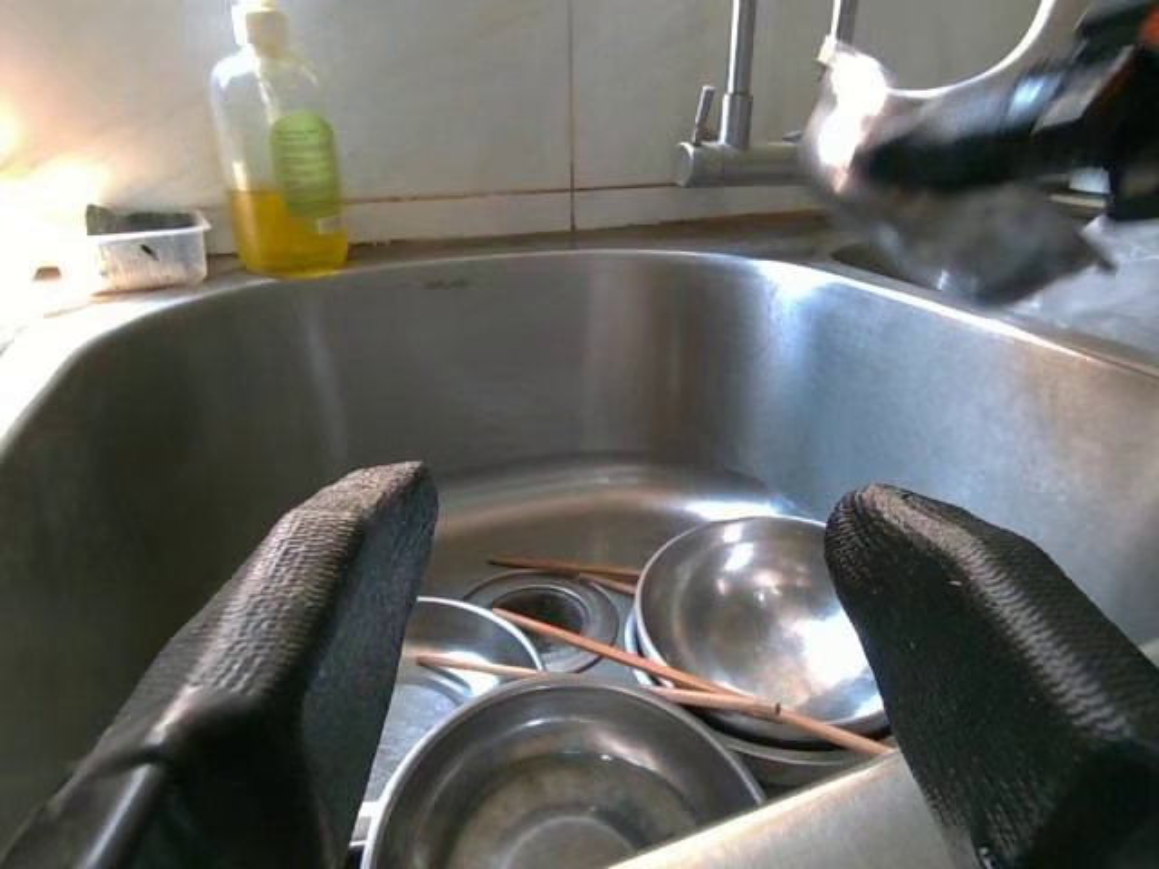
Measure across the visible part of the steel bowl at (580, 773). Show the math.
Actual size ≈ 14.3 cm
Edges: (399, 773), (747, 773)
Size in pixels = 747 − 399 = 348 px
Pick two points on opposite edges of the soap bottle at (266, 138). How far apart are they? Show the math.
Actual size ≈ 6.6 cm
Edges: (220, 147), (331, 127)
Size in pixels = √((331 − 220)² + (147 − 127)²) = 113 px
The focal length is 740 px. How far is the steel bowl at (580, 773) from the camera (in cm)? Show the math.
Distance from the camera = focal length × actual size ÷ size in pixels = 740 × 14.3 ÷ 348 = 30.4 cm
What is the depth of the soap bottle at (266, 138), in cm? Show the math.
Distance from the camera = focal length × actual size ÷ size in pixels = 740 × 6.6 ÷ 113 = 43.2 cm
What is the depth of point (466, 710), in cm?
32.1
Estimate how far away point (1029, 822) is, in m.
0.061
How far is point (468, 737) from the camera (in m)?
0.316
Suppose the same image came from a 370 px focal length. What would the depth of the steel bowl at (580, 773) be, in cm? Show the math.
Distance from the camera = focal length × actual size ÷ size in pixels = 370 × 14.3 ÷ 348 = 15.2 cm
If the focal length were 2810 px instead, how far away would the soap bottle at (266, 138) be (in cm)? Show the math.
Distance from the camera = focal length × actual size ÷ size in pixels = 2810 × 6.6 ÷ 113 = 164.1 cm
